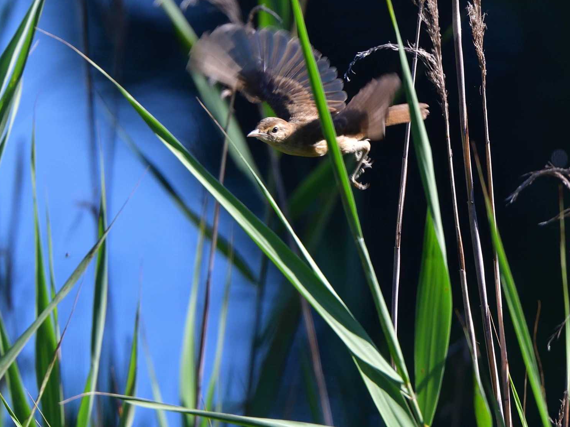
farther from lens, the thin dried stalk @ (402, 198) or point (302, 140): point (302, 140)
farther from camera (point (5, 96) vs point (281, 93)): point (281, 93)
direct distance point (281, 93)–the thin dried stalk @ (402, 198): 28.1 cm
